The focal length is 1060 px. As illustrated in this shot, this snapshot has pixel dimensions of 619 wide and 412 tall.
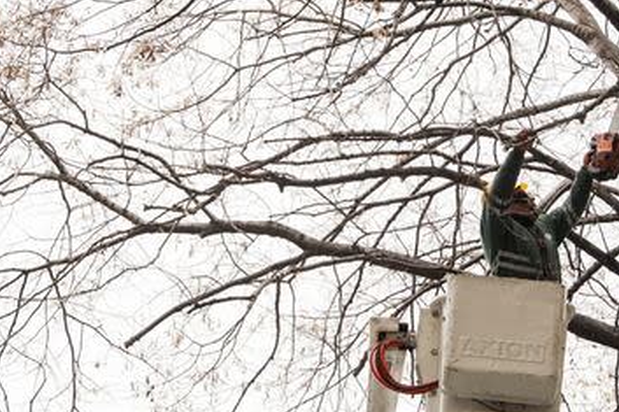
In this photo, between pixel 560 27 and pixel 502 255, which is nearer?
pixel 502 255

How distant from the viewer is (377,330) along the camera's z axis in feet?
12.7

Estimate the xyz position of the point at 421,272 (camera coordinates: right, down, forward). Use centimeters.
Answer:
(63, 38, 599)

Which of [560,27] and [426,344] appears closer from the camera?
[426,344]

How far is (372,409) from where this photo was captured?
3884 millimetres

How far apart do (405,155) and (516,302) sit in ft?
10.2

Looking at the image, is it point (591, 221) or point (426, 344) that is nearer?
point (426, 344)

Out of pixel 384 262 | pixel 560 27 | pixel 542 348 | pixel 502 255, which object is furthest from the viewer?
pixel 560 27

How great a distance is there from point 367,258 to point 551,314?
261 centimetres

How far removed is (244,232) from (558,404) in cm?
326

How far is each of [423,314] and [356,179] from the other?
3014 millimetres

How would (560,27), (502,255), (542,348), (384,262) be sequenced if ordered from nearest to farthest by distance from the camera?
1. (542,348)
2. (502,255)
3. (384,262)
4. (560,27)

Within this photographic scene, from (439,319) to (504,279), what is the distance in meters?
0.33

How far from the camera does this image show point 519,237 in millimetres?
4464

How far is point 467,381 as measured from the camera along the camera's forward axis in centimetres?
337

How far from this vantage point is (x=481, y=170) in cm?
618

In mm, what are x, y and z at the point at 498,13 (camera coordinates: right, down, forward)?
(1178, -1200, 6586)

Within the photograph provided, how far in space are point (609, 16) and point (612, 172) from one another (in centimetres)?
187

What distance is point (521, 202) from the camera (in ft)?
15.2

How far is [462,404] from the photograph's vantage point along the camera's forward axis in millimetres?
3456

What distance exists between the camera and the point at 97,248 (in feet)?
21.7

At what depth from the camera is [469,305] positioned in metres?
3.37

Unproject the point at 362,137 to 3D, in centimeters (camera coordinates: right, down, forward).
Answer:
(34, -44, 675)
